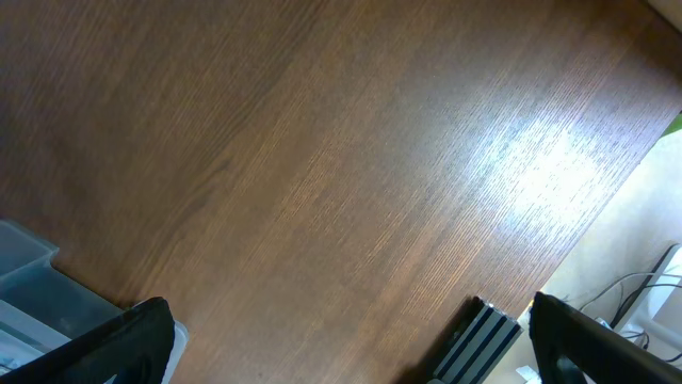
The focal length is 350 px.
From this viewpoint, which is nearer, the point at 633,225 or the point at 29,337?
the point at 29,337

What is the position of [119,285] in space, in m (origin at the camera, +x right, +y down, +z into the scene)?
(-0.246, 0.107, 0.387)

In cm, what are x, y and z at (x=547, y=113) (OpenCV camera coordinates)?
(22.8, -8.4, 37.4)

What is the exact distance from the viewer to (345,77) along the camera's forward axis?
35.7 cm

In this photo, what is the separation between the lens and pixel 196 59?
0.347 metres

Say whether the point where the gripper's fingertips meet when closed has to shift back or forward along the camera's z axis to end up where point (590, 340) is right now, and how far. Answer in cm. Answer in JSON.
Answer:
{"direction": "back", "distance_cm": 2.7}

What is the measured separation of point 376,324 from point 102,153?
357 millimetres

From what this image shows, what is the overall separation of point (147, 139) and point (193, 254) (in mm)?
133

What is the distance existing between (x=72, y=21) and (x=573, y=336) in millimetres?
452

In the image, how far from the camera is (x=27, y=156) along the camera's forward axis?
1.171 feet

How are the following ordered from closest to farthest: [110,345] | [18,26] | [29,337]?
[110,345]
[29,337]
[18,26]

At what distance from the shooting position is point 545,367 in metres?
0.081

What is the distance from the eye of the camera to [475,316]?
0.401 metres

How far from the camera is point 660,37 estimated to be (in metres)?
0.365

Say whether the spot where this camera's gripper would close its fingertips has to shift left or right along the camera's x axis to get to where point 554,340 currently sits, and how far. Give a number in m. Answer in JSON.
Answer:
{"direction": "right", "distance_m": 0.049}

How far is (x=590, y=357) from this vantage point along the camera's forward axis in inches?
2.58

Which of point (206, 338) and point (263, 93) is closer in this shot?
point (263, 93)

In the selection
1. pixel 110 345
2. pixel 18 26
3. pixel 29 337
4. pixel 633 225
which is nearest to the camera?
pixel 110 345

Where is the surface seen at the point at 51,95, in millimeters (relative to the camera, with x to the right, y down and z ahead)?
(-291, -97, 347)

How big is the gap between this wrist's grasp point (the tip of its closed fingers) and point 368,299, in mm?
323

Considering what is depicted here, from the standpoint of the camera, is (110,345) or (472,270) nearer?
(110,345)

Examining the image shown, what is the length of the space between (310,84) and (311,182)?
0.336ft

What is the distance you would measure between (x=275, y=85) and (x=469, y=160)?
0.731ft

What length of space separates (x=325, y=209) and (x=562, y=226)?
27.5 centimetres

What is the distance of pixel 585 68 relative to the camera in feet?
1.204

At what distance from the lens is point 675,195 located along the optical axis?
1032 mm

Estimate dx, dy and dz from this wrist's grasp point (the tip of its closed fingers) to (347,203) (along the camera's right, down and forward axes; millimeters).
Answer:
(11, -21, 287)
